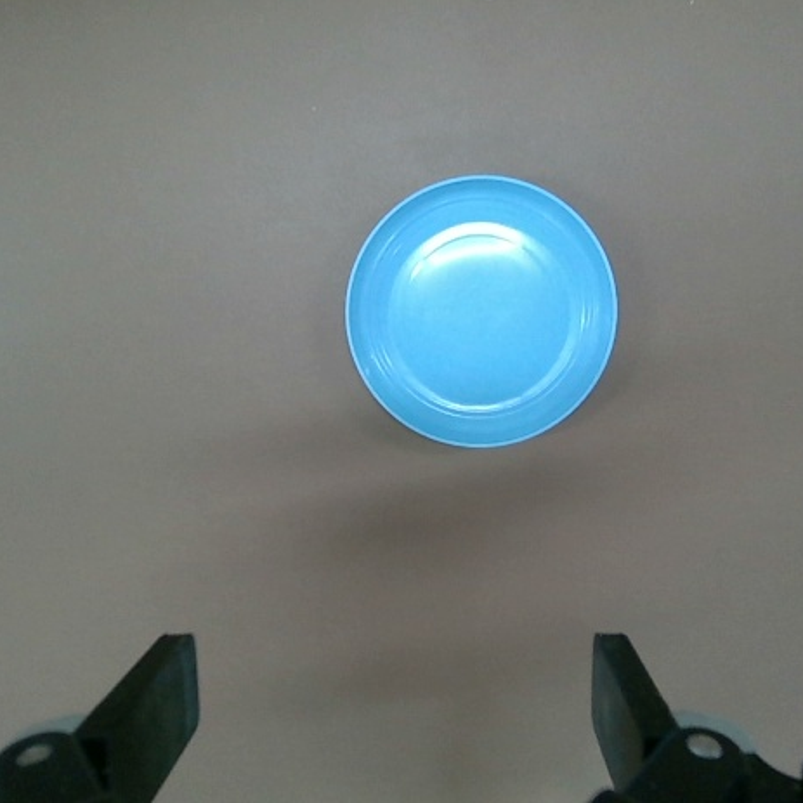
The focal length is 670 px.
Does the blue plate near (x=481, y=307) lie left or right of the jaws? right
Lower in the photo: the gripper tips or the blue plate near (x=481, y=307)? the gripper tips
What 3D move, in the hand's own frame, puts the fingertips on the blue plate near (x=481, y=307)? right: 41 mm, up: 97 mm, forward: 351 mm
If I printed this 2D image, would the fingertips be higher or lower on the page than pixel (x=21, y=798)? higher
